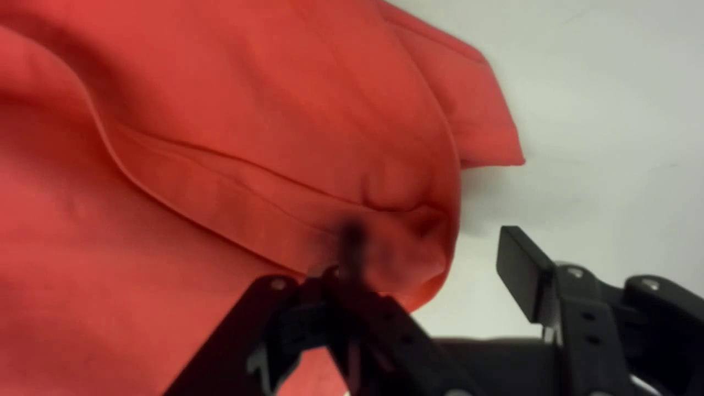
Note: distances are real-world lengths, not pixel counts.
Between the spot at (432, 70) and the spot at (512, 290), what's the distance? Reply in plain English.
It's about 3.7 inches.
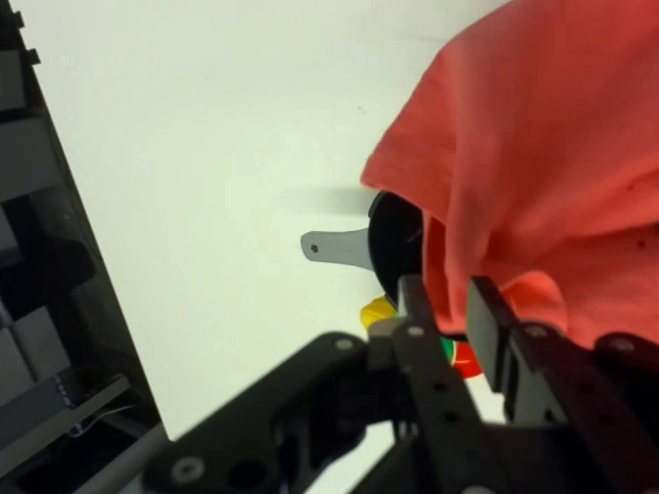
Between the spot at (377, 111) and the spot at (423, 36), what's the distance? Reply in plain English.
It's about 2.6 inches.
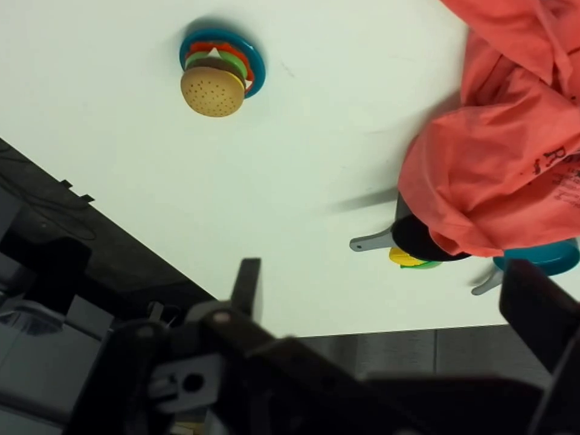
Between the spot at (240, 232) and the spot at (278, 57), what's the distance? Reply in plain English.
It's about 14.9 inches.
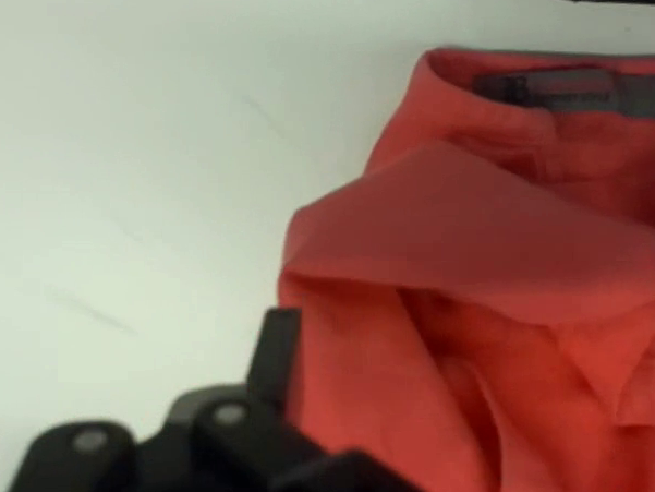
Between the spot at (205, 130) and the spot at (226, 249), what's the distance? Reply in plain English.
It's about 1.8 inches.
